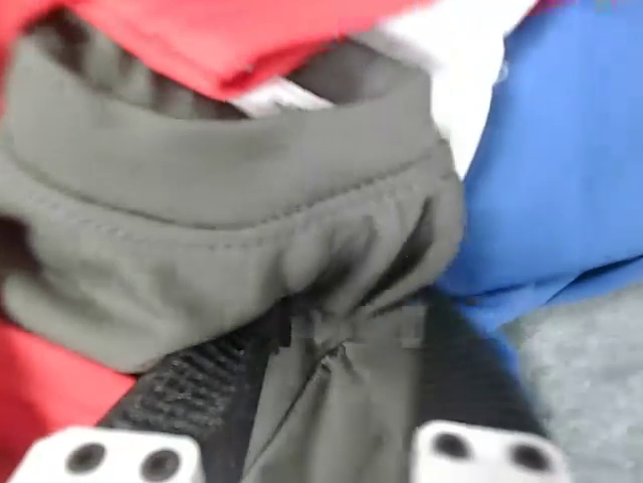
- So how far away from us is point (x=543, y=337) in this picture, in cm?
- 16.2 centimeters
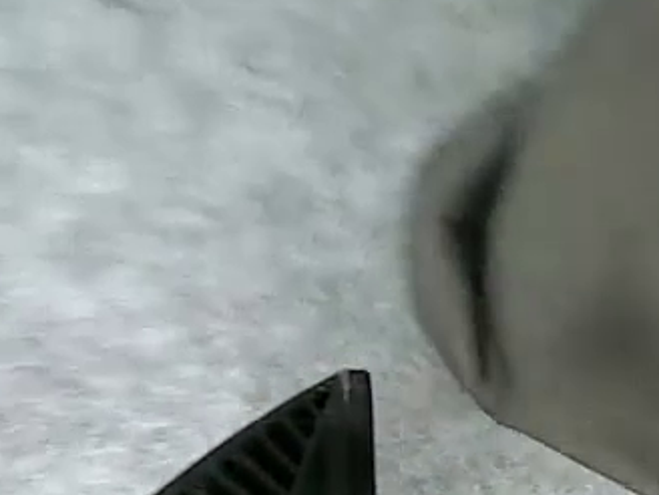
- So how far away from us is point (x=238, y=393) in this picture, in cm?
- 22.5 centimeters
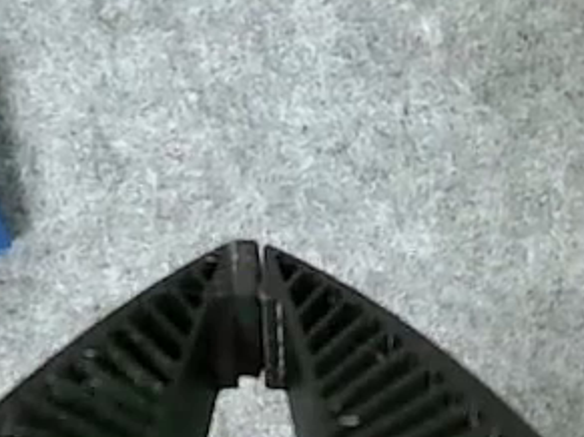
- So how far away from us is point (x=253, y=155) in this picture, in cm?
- 22.4 centimeters
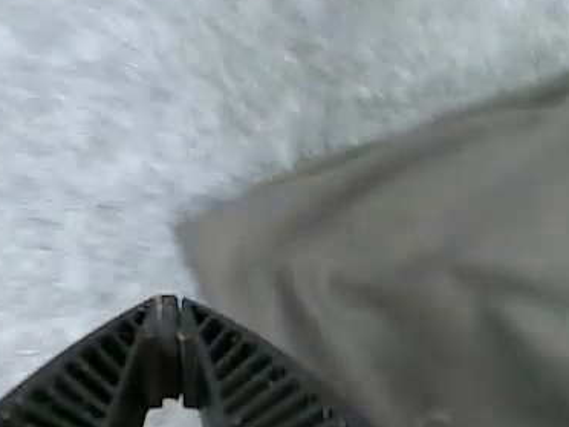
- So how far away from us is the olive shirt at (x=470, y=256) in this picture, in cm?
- 23.8 centimeters
